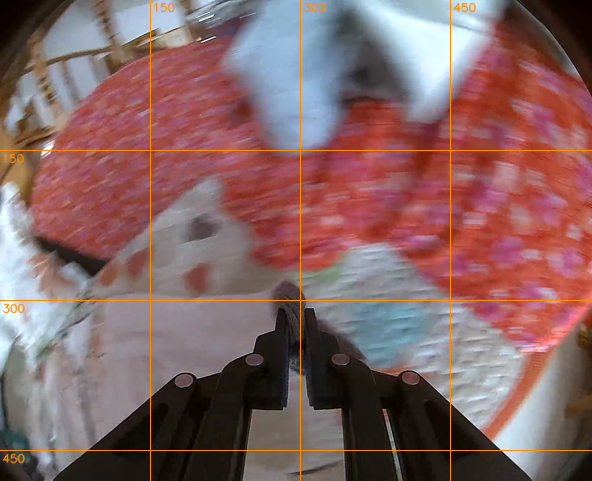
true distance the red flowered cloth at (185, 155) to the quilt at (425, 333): 22.5 in
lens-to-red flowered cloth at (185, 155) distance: 18.0 in
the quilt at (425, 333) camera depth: 8.5 in
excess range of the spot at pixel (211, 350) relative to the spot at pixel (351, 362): 8.2 in
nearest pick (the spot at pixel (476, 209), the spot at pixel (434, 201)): the spot at pixel (476, 209)
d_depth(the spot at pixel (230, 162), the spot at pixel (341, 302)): 6.0 in
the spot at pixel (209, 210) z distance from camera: 18.2 in
